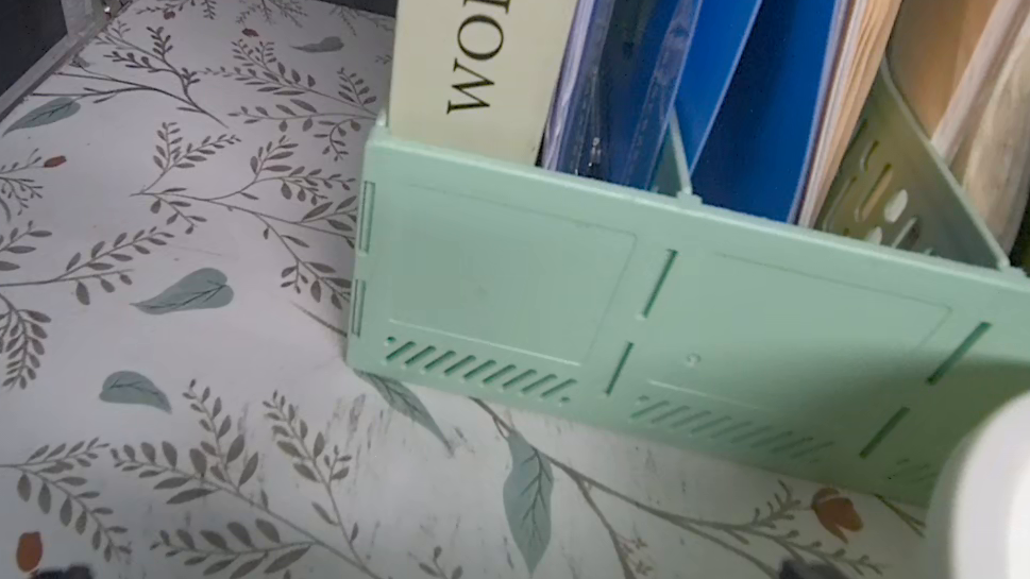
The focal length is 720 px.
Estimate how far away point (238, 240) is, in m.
0.27
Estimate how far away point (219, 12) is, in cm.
38.4
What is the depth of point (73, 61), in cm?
34.0
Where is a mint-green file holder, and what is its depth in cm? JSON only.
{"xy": [820, 355], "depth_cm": 19.7}
